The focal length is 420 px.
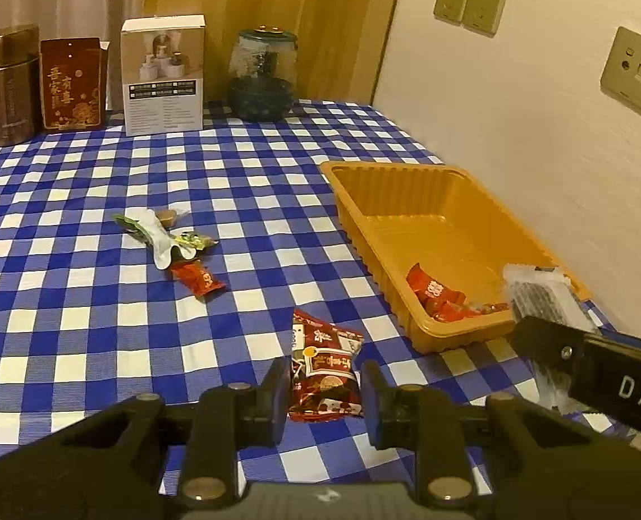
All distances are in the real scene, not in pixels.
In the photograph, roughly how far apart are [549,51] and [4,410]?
719 millimetres

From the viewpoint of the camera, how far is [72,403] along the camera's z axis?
0.26 metres

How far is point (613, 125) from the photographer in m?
0.40

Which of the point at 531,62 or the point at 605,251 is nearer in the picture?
the point at 605,251

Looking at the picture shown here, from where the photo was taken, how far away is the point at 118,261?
390 millimetres

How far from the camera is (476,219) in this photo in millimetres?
503

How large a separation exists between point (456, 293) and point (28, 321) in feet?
1.33

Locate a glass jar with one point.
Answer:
(263, 75)

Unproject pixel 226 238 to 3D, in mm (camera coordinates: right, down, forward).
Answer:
(-102, -24, 448)

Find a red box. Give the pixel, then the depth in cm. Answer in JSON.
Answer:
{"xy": [72, 83], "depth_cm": 54.8}

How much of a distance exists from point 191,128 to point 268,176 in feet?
0.64

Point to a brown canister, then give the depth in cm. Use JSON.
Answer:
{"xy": [8, 86], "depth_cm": 48.8}

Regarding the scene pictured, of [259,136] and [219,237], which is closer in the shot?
[219,237]

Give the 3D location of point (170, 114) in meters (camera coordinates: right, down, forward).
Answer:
(-0.243, -0.237, 0.621)

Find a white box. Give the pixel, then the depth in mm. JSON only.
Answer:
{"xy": [163, 75], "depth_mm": 576}

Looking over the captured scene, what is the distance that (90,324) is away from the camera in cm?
32.2

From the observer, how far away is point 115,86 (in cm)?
65.5

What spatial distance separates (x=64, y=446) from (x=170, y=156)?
0.57 meters

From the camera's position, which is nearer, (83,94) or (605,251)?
(605,251)

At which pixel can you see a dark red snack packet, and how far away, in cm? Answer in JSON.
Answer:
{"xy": [325, 367], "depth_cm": 14.8}

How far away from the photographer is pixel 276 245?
450 millimetres

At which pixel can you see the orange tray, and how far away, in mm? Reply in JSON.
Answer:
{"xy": [451, 193], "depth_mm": 541}

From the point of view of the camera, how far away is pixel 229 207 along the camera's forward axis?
0.49 metres
